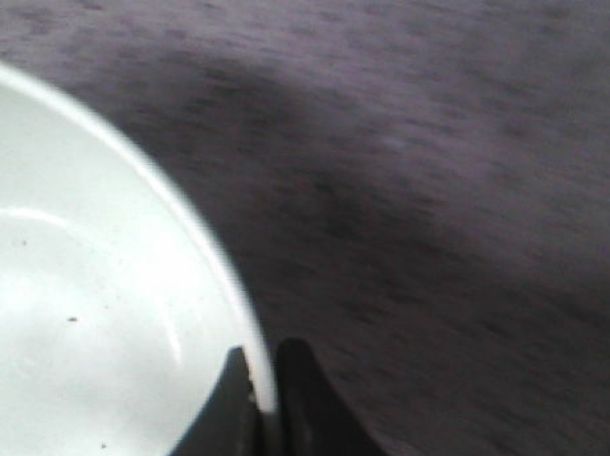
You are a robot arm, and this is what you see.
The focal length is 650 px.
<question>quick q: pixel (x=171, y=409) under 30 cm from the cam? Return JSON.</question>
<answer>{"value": true}</answer>
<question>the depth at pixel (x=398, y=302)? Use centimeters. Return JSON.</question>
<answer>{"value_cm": 18.0}</answer>
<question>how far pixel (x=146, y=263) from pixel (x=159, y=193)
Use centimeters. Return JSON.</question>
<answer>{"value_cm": 2.6}</answer>
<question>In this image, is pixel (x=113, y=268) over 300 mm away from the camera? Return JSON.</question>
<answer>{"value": false}</answer>
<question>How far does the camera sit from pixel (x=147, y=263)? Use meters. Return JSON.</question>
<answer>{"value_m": 0.137}</answer>
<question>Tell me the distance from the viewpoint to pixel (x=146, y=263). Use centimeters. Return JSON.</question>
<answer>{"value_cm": 13.8}</answer>
